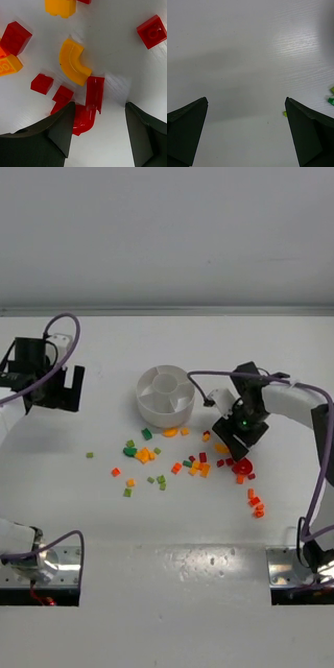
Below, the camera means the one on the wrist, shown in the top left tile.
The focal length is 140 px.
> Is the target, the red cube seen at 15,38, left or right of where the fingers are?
Pretty sure it's left.
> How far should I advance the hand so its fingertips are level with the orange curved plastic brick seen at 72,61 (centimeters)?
1 cm along the approach axis.
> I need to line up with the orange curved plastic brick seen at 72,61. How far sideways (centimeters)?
It comes to 2 cm to the left.
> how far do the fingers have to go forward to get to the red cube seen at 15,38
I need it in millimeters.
Still 20 mm.
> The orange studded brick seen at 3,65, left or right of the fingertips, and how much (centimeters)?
9 cm to the left, roughly.
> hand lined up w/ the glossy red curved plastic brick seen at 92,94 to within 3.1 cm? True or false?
True
